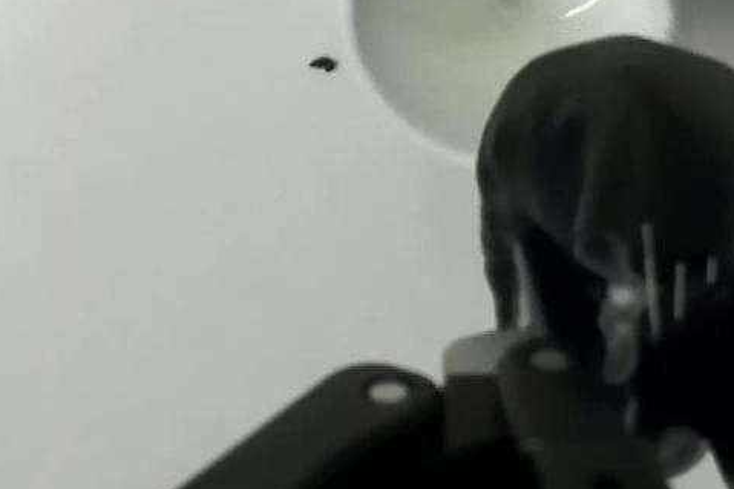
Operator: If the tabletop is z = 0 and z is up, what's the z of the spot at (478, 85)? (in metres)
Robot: Roughly 0.029 meters.
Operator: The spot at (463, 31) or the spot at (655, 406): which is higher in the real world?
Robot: The spot at (655, 406).
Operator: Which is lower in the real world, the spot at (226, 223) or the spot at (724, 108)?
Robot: The spot at (226, 223).
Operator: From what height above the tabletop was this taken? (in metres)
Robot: Roughly 0.221 meters.
